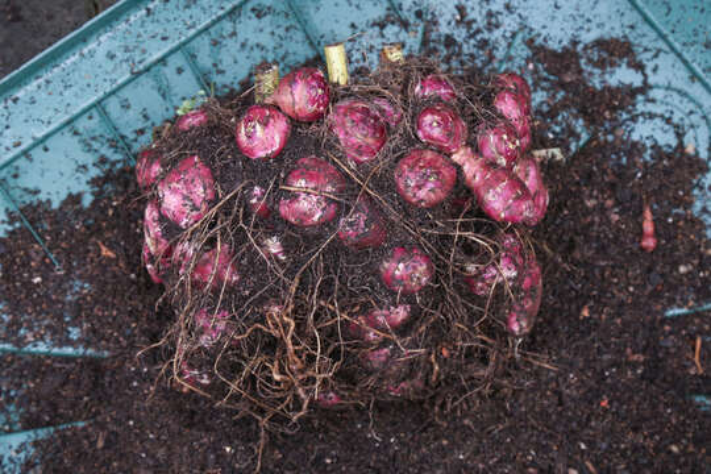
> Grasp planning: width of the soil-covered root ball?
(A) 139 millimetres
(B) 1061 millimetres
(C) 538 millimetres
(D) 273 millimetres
(D)
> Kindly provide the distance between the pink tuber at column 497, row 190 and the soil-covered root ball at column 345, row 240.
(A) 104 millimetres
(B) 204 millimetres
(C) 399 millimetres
(A)
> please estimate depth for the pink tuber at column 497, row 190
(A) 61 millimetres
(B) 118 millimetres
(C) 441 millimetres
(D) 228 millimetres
(C)
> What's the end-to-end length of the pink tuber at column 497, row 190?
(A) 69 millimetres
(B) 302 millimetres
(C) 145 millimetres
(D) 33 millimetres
(A)
